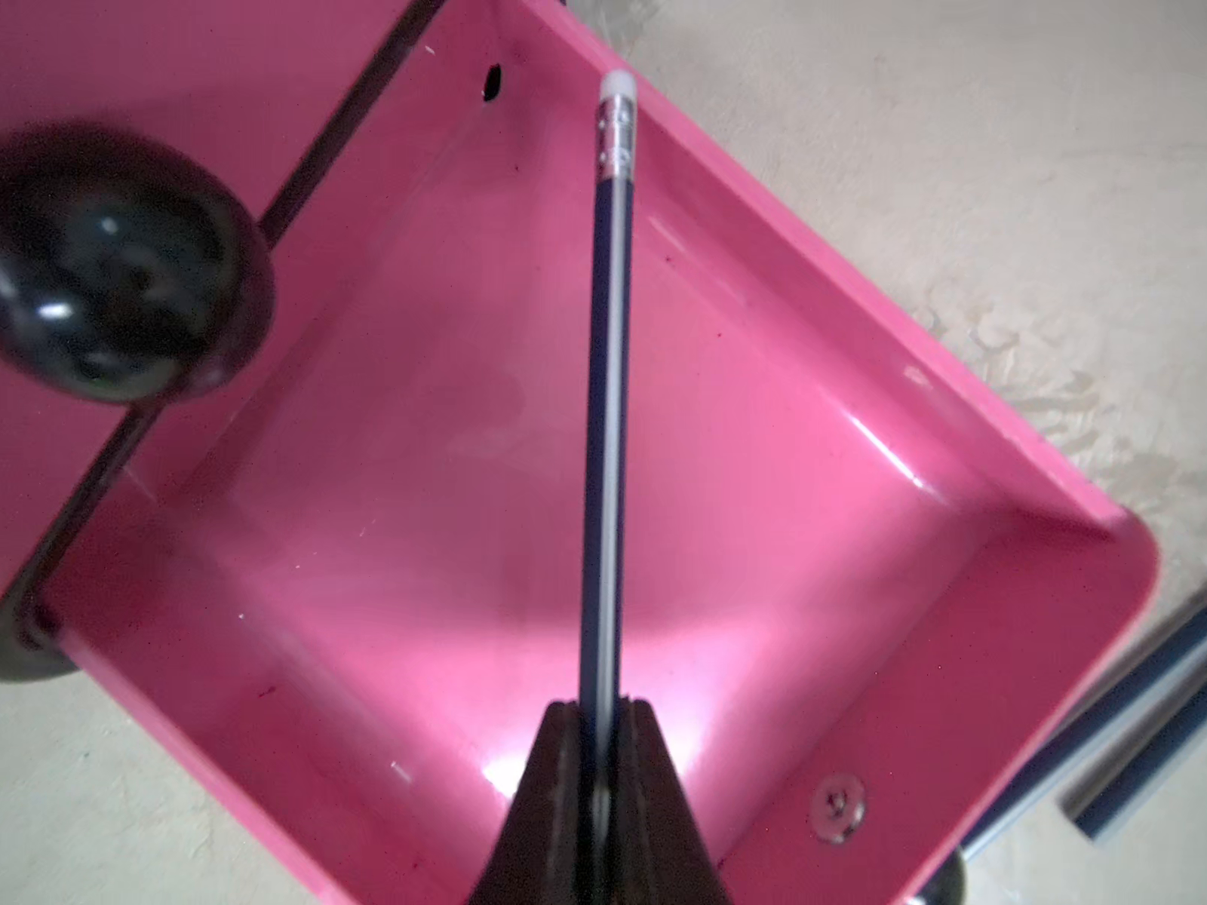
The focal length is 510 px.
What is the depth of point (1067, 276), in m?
0.14
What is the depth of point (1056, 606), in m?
0.11
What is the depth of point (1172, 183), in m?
0.14
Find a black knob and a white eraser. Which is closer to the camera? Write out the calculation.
Black knob: at (100, 253), depth ~ 5.5 cm
White eraser: at (618, 83), depth ~ 8.8 cm
Comparison: 5.5 < 8.8
Closer to the camera: black knob
